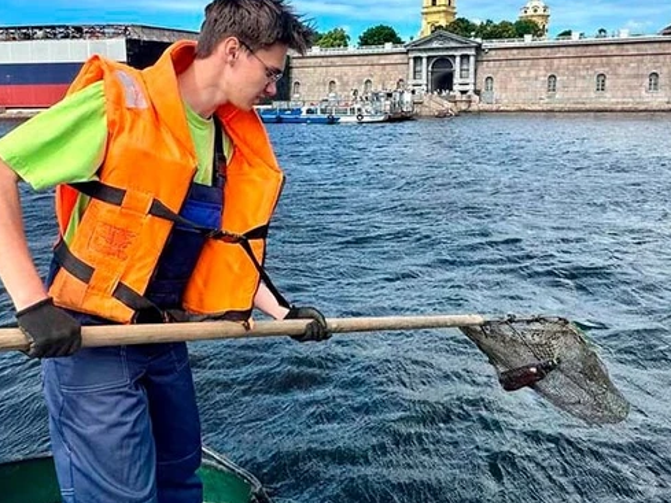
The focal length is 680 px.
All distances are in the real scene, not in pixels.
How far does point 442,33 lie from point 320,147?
45.3m

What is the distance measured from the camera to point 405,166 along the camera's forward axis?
27.8 metres

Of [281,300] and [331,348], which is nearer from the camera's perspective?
[281,300]

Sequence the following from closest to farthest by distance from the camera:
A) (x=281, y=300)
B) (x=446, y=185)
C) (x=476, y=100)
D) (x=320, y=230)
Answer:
(x=281, y=300) → (x=320, y=230) → (x=446, y=185) → (x=476, y=100)

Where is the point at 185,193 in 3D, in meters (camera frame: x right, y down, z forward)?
(-0.49, -0.19, 2.26)

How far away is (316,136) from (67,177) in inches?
1804

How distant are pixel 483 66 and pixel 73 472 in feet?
272

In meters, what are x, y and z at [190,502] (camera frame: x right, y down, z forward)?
(-0.53, 0.93, 2.50)

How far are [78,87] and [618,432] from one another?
5.10m

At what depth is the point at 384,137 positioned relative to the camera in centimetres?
4421

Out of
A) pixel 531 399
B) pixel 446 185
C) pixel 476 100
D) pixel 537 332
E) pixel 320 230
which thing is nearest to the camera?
pixel 537 332

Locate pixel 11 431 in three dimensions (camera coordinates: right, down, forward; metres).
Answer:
(-2.85, 1.59, 6.02)

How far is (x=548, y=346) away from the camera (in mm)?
4562

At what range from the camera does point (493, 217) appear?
1603 centimetres

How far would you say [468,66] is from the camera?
261 ft

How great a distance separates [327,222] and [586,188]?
9295mm

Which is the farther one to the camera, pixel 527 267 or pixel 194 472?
pixel 527 267

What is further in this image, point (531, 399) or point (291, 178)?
point (291, 178)

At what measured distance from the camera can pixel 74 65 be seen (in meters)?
61.5

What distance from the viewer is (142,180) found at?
211cm

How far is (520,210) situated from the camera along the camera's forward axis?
17.0 m

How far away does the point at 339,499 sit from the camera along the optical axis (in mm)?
4937

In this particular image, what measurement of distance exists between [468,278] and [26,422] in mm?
6551
